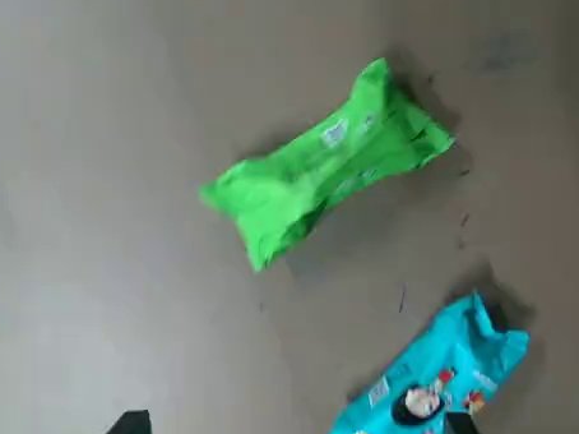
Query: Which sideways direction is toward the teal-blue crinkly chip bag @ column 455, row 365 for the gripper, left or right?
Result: right
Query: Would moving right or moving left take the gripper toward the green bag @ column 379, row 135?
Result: right
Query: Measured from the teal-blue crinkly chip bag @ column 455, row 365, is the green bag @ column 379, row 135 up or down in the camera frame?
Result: up
